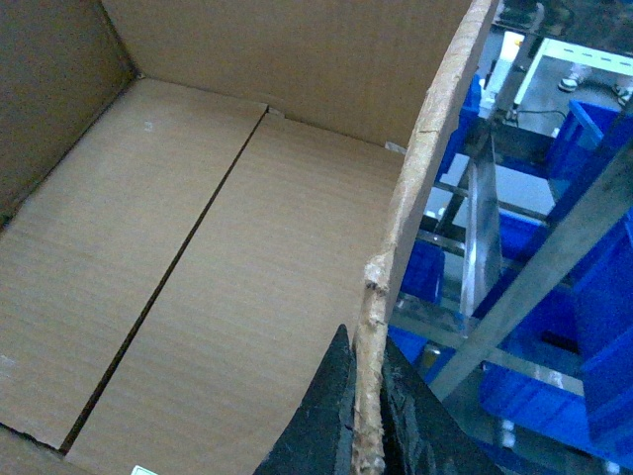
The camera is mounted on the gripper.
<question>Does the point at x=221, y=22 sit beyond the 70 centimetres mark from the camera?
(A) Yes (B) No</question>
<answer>(B) No</answer>
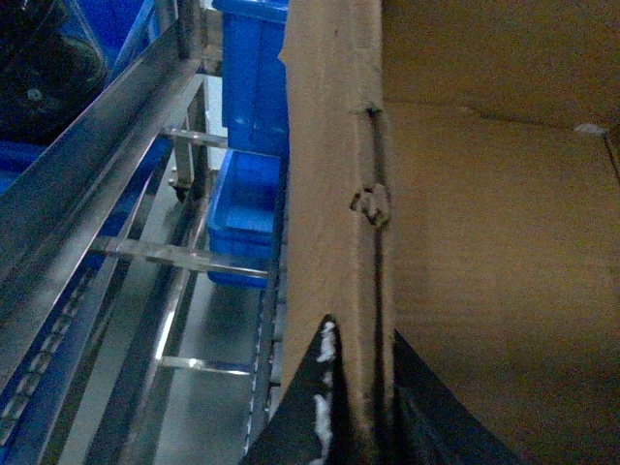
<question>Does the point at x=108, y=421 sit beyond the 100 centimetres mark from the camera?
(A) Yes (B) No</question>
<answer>(B) No</answer>
